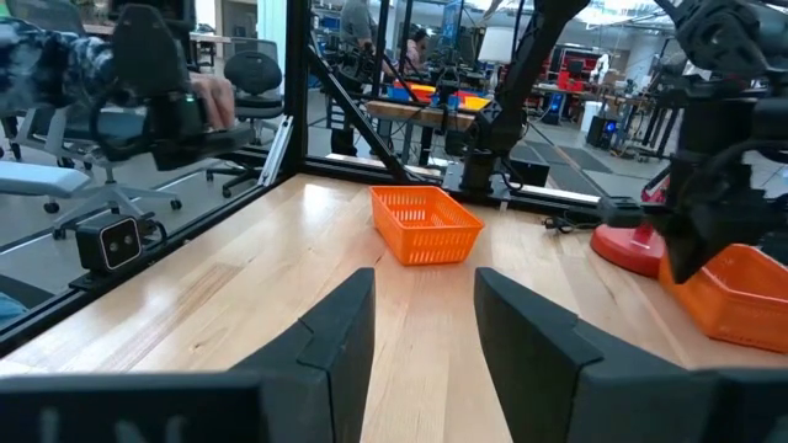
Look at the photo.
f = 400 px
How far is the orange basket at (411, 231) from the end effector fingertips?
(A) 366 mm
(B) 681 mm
A
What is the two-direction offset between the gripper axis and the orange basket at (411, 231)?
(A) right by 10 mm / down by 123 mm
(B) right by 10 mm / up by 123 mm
A
